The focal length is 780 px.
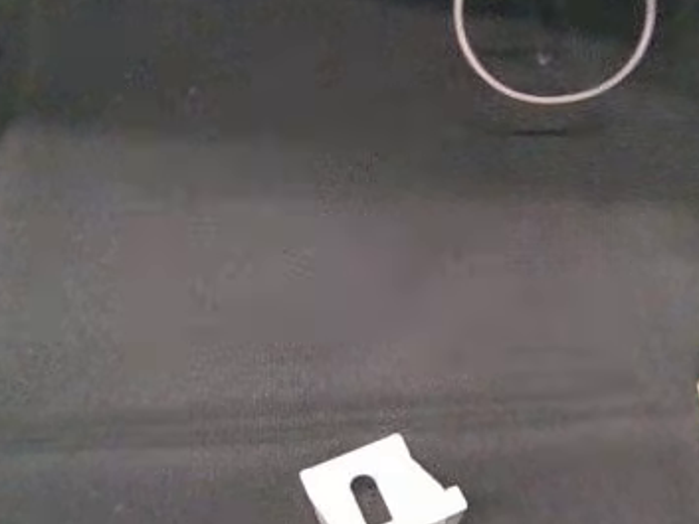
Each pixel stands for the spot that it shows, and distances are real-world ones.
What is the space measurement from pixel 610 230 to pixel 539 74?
0.301ft

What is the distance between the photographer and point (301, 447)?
257 mm

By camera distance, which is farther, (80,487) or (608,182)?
(608,182)

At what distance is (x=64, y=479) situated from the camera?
24.8cm

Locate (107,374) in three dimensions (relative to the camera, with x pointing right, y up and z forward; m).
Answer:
(-0.083, -0.039, 0.270)

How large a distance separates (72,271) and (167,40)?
5.18 inches

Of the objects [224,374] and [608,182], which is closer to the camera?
[224,374]

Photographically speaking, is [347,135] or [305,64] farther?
[305,64]

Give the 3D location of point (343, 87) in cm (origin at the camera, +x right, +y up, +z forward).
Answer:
(-0.2, 7.8, 35.7)

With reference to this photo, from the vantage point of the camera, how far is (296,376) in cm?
27.3

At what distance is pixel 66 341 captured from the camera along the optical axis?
277 millimetres

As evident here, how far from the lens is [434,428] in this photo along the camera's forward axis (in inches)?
10.38

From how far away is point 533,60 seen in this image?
373mm

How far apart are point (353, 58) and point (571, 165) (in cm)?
11.2

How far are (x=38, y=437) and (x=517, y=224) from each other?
19.5 cm

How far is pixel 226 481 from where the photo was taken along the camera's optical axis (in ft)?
0.818

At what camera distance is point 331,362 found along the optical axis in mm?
276

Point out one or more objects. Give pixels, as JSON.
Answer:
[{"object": "angle iron", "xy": [379, 511]}]
